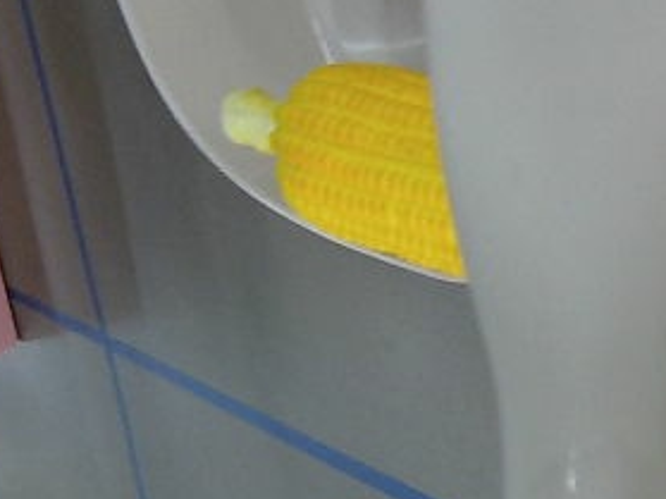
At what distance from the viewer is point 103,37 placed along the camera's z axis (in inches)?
22.47

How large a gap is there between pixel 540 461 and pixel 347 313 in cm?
34.7

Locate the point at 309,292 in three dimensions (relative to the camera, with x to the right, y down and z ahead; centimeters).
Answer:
(-1.0, 1.8, 47.7)

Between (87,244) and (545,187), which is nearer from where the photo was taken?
(545,187)

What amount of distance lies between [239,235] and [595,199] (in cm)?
41.4

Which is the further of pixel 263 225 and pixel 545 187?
pixel 263 225

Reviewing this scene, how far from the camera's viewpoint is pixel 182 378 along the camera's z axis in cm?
62.6

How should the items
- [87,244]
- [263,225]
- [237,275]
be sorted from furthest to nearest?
[87,244] > [237,275] > [263,225]

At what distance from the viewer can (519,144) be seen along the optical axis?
0.356 ft

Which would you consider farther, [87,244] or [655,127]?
[87,244]

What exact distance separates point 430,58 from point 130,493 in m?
0.68

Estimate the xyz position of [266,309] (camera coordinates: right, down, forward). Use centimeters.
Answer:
(-3.0, 2.7, 51.4)

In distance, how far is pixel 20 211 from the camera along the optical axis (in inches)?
30.22

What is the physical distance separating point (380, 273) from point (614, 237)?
0.32 metres

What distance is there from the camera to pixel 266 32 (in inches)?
15.70

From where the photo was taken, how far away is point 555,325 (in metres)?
0.11

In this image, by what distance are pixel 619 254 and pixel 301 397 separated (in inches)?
16.32

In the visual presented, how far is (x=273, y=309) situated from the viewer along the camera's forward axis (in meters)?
0.51

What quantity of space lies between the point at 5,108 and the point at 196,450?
0.824 feet

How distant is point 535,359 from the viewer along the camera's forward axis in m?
0.11

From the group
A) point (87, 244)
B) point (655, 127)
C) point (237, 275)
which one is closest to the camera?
point (655, 127)

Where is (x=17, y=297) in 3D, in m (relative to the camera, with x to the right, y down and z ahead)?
(-0.222, 0.034, 0.833)

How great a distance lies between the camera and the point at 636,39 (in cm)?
10.3
